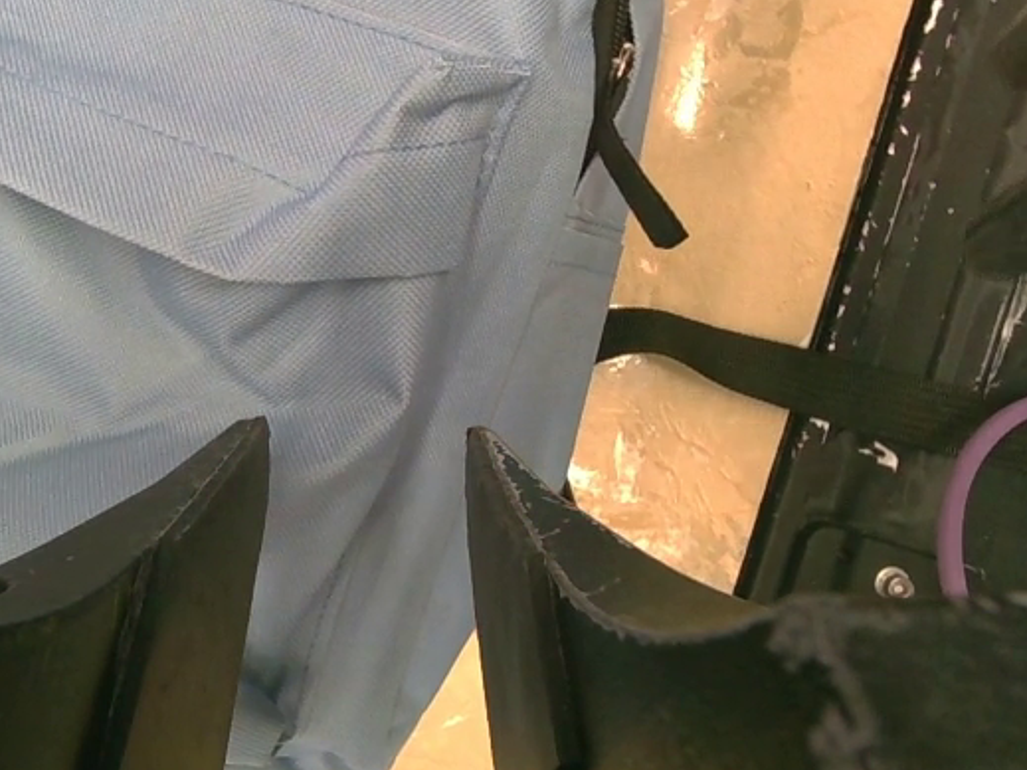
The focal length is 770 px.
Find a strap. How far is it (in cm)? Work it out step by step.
Position in the image: (867, 400)
Endpoints: (801, 413), (815, 353)
Size in pixels = sqrt((815 - 801)^2 + (413 - 353)^2) = 62 px
Physical size: about 2.4 cm
Depth = focal length * physical size / size in pixels = 770 * 2.4 / 62 = 29.8 cm
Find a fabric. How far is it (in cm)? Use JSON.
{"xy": [165, 139], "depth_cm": 15.9}
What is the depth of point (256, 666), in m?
0.190
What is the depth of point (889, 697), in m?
0.032
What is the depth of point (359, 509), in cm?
17.5
